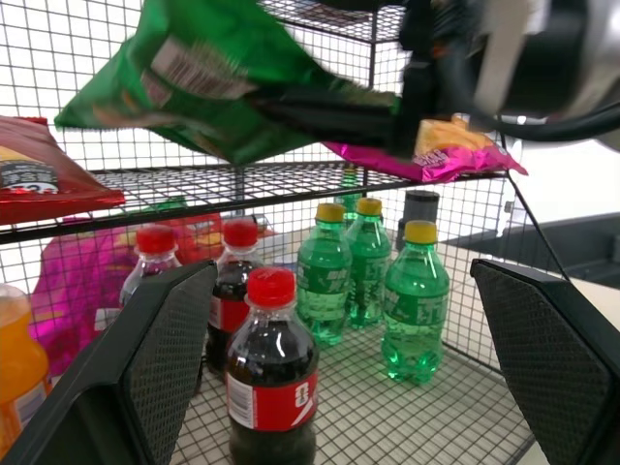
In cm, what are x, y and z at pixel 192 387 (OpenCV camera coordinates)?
(-2.5, 3.3, 8.1)

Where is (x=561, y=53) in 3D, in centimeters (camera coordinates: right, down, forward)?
(8.7, -6.3, 12.9)

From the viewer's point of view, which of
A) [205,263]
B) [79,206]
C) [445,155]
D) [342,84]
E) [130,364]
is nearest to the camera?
[130,364]

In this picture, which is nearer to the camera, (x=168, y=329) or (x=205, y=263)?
(x=168, y=329)

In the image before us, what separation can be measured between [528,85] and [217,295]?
0.877 ft

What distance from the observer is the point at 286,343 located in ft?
0.76

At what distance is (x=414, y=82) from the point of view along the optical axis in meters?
0.14

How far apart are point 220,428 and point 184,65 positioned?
0.28m

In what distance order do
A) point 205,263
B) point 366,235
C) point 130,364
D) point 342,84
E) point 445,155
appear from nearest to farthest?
point 130,364 < point 205,263 < point 342,84 < point 445,155 < point 366,235

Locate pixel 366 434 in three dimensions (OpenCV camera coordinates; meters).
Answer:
(0.048, 0.165, 0.314)

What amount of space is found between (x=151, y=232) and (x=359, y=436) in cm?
23.4

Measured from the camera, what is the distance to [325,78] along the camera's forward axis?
0.544 feet

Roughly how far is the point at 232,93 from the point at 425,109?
0.263 ft

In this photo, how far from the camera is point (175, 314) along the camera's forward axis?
2.97 inches

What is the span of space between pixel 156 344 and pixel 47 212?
0.260 feet

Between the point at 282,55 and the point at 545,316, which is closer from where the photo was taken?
the point at 545,316

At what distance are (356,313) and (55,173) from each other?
1.237 feet

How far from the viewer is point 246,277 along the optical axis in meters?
0.32

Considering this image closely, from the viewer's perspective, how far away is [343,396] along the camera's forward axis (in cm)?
35.7

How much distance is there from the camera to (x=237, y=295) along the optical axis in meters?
0.32

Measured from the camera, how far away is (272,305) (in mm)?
229

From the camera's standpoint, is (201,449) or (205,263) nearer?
(205,263)

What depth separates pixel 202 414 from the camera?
12.81 inches
